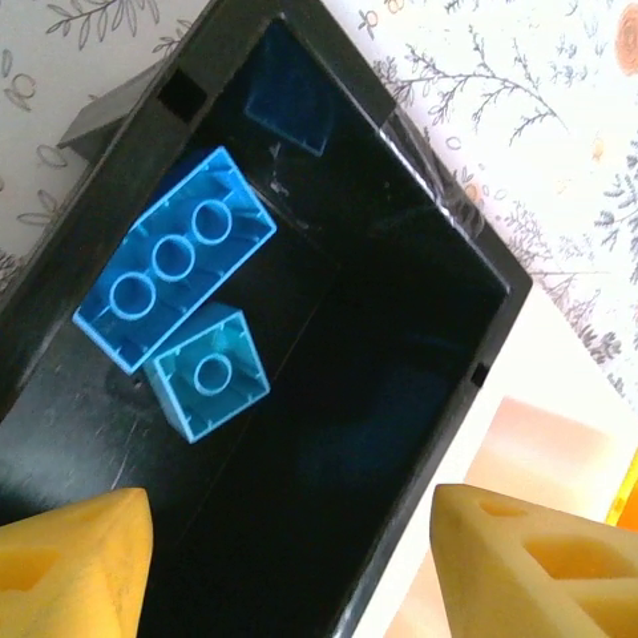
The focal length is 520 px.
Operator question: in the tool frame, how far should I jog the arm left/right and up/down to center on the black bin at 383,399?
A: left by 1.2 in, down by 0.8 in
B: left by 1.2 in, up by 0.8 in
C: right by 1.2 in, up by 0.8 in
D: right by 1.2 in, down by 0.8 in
D: right by 1.2 in, down by 0.8 in
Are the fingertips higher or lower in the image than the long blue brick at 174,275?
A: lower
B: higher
A: lower
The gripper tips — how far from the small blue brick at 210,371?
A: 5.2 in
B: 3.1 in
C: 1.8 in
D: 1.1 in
B: 3.1 in
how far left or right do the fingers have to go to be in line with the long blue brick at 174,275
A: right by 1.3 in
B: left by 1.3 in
B: left by 1.3 in
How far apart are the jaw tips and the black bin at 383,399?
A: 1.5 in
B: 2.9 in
B: 2.9 in
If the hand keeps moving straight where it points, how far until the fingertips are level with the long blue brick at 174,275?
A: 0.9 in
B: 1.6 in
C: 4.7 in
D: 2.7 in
D: 2.7 in
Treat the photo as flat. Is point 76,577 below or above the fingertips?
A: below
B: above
A: below
